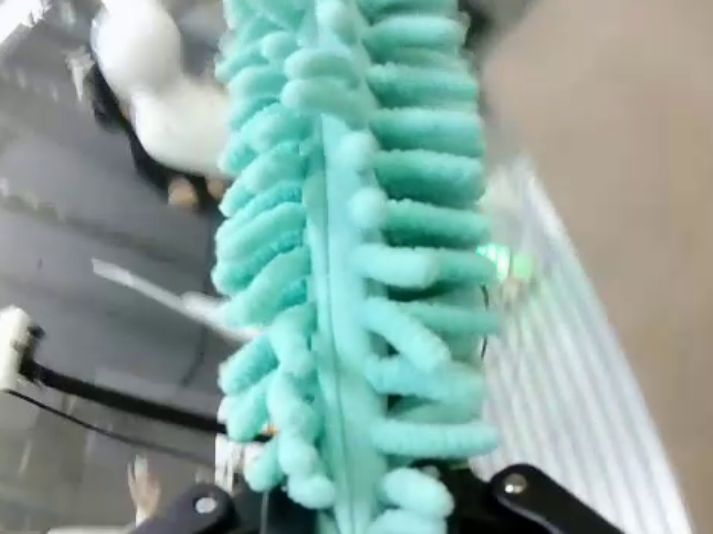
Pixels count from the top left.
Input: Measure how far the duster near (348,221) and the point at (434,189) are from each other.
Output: 2.1 cm
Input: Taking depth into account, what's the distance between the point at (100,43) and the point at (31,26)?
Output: 412.5 cm
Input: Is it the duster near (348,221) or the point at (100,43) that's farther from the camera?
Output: the point at (100,43)
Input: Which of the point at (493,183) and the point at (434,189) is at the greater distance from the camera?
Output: the point at (493,183)
